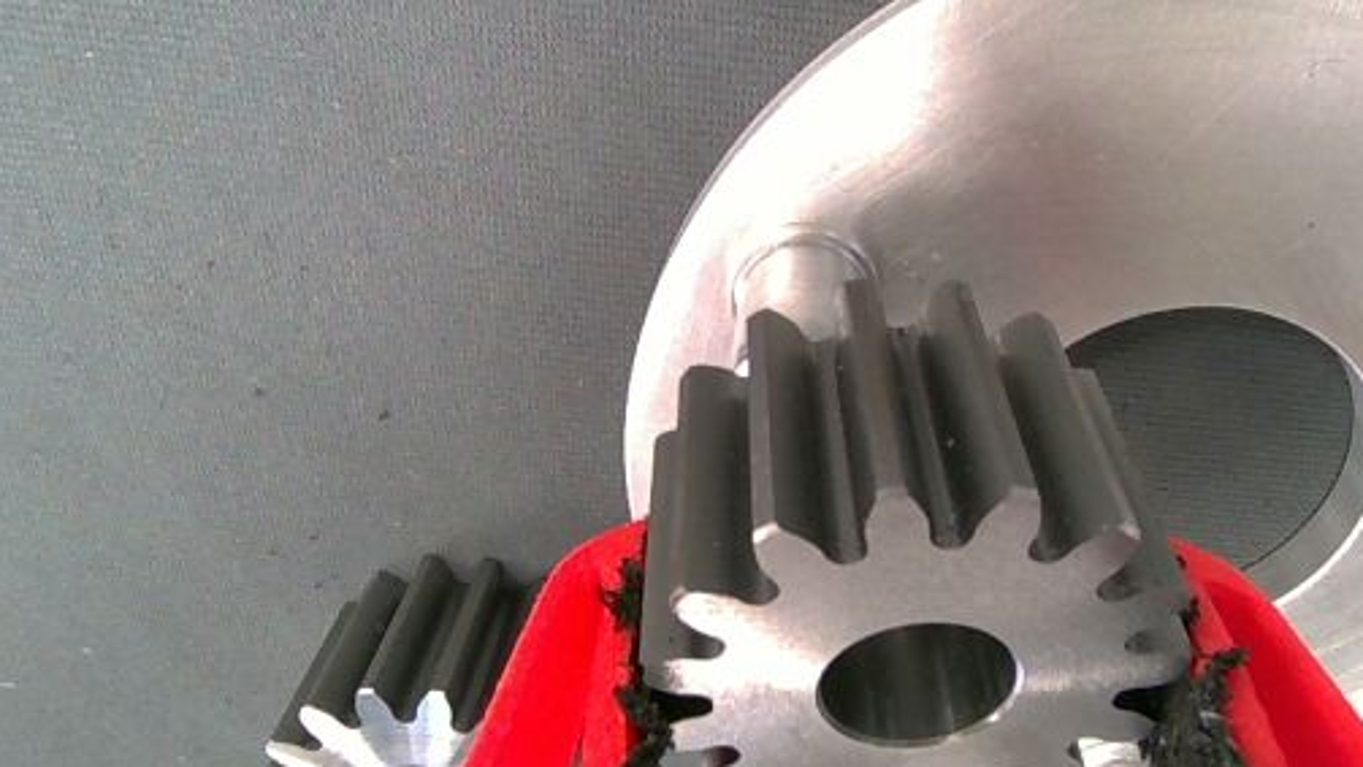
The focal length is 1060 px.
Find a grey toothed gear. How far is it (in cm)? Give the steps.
Location: (914, 586)
Edges: (643, 654), (1128, 468)
Size in pixels = sqrt((1128 - 643)^2 + (654 - 468)^2) = 519 px
True size ≈ 3.7 cm
Depth = focal length * true size / size in pixels = 1060 * 3.7 / 519 = 7.6 cm
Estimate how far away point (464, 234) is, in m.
0.124
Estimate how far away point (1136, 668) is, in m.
0.077
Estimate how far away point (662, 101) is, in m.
0.116
